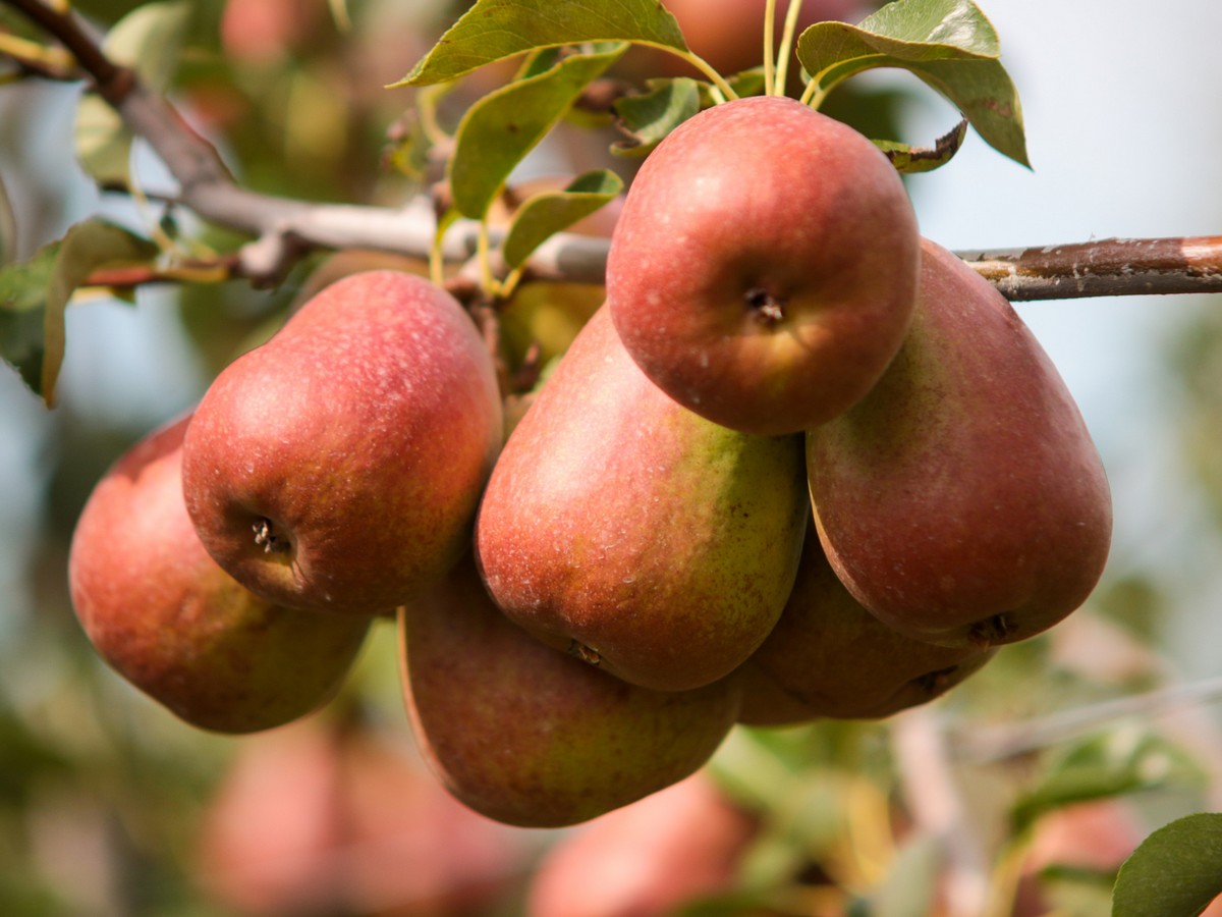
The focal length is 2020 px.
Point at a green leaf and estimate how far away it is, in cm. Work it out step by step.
Position in the image: (1106, 774)
Edges: (1015, 803), (1186, 754)
Size in the image = √((1186 − 1015)² + (803 − 754)²) = 178 px
True size ≈ 5.6 cm
Depth = focal length × true size / size in the image = 2020 × 5.6 / 178 = 63.6 cm
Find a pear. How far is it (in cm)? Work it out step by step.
Position in the image: (964, 476)
Edges: (949, 252), (976, 641)
Size in the image = √((976 − 949)² + (641 − 252)²) = 390 px
True size ≈ 8.0 cm
Depth = focal length × true size / size in the image = 2020 × 8.0 / 390 = 41.4 cm
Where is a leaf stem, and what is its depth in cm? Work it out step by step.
Position in the image: (704, 69)
Edges: (643, 42), (737, 97)
Size in the image = √((737 − 643)² + (97 − 42)²) = 109 px
True size ≈ 2.5 cm
Depth = focal length × true size / size in the image = 2020 × 2.5 / 109 = 46.3 cm
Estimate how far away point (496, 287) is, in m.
0.53
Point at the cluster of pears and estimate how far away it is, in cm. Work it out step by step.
Position in the image: (619, 494)
Edges: (77, 604), (1067, 398)
Size in the image = √((1067 − 77)² + (604 − 398)²) = 1011 px
True size ≈ 21.9 cm
Depth = focal length × true size / size in the image = 2020 × 21.9 / 1011 = 43.8 cm
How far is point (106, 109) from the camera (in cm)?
64.5
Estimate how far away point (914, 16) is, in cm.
43.9
